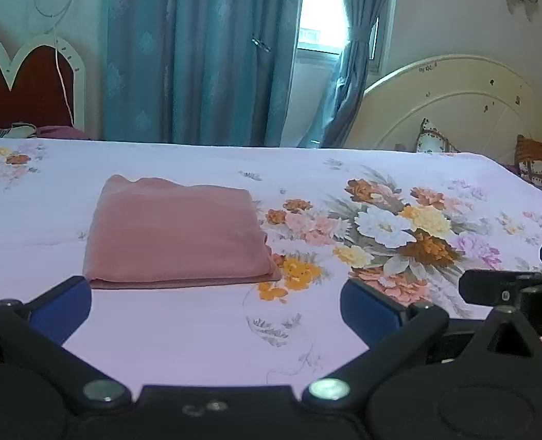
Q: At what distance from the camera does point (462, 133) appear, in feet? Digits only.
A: 6.5
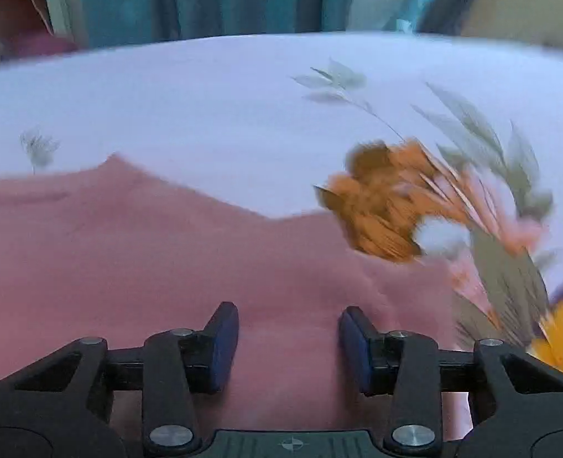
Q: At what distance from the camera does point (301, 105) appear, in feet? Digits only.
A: 0.9
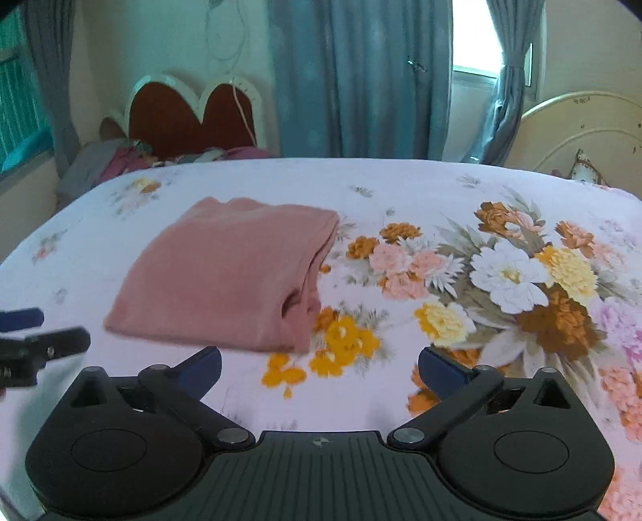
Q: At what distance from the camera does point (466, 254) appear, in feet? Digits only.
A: 1.2
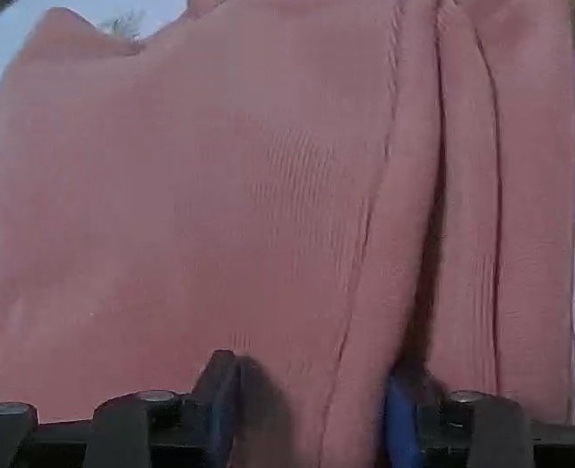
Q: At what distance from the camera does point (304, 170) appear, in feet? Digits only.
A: 0.5
